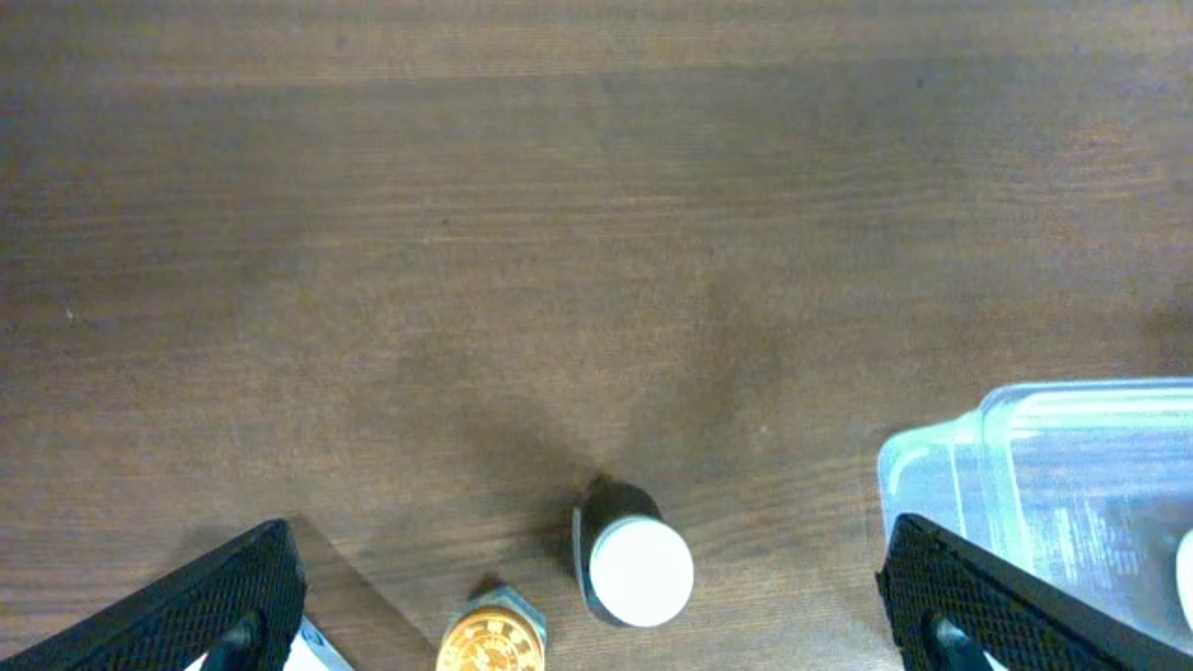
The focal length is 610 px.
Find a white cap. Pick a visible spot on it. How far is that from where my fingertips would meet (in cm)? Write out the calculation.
Where the fingertips would meet: at (591, 551), depth ≈ 9.5 cm
White cap: at (640, 561), depth ≈ 18.0 cm
Ahead = object depth − fingertip depth = 18.0 − 9.5 = 8.5 cm
Right of the fingertips ≈ 1.4 cm
Down from the fingertips ≈ 3.3 cm
Straight-line distance = √(ahead² + right² + down²) = √(8.5² + 1.4² + 3.3²) = 9.2 cm
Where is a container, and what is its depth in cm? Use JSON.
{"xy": [1054, 474], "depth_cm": 30.9}
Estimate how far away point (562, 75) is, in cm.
35.2
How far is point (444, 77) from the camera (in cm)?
34.5
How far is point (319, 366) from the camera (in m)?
0.30
